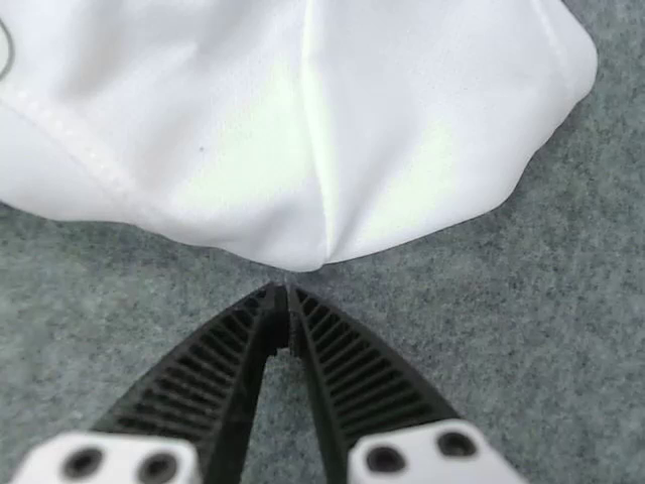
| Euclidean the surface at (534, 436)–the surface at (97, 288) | 140 mm |
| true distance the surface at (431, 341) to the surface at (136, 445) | 93 mm |
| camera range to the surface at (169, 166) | 119 mm |
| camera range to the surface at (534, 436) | 144 mm |
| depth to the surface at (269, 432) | 136 mm |
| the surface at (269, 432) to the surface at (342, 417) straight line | 58 mm |
